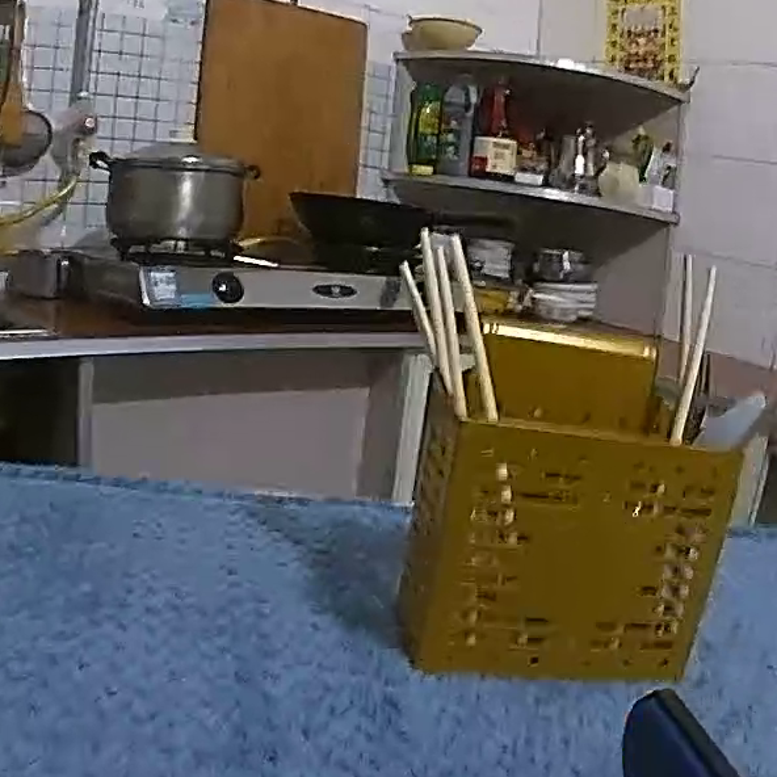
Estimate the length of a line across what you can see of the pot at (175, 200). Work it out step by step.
Actual size ≈ 23.5 cm
Opposite edges: (106, 197), (243, 202)
Apparent size = √((243 - 106)² + (202 - 197)²) = 137 px
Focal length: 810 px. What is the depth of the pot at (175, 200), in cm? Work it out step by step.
Distance = focal length × actual size / apparent size = 810 × 23.5 / 137 = 138.9 cm
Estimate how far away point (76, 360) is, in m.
1.110
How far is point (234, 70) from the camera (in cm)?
163.0
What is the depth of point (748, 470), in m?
1.176
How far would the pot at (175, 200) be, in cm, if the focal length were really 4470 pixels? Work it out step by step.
Distance = focal length × actual size / apparent size = 4470 × 23.5 / 137 = 766.8 cm
